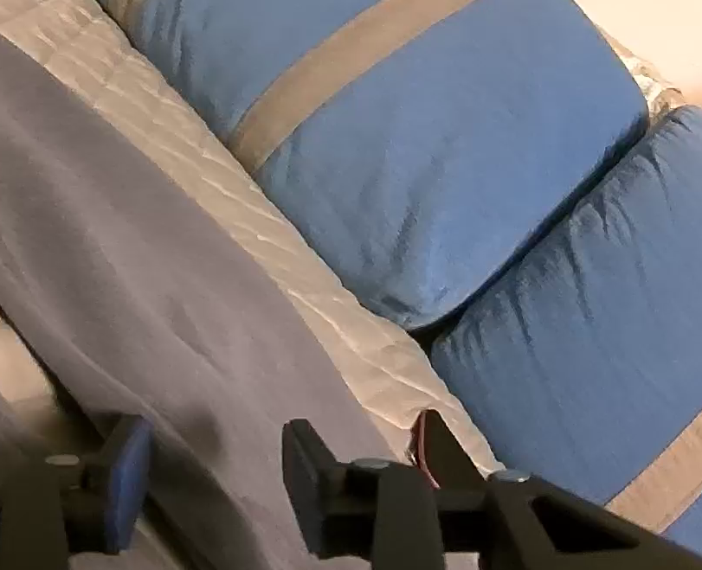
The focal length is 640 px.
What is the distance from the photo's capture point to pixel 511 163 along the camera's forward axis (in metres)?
0.468

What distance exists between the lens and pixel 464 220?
45.9cm

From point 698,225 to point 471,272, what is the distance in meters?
0.181

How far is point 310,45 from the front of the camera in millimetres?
485

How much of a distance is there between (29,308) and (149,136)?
0.281 meters

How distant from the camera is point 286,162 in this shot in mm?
488

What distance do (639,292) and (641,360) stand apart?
0.047m

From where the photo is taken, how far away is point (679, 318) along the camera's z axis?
1.354ft

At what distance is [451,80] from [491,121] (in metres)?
0.044

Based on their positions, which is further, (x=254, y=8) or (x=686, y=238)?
(x=254, y=8)

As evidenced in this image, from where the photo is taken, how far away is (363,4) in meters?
0.486

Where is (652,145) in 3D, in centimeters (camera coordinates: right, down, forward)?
(24.2, -10.6, 46.3)

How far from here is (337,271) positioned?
473 millimetres

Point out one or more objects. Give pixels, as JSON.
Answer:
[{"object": "sleeve", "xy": [68, 214]}]

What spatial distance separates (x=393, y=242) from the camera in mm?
458

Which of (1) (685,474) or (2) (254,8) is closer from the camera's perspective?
(1) (685,474)

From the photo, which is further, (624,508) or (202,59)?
(202,59)

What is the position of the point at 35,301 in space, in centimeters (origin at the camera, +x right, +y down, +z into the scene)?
(-9.1, 0.5, 17.1)
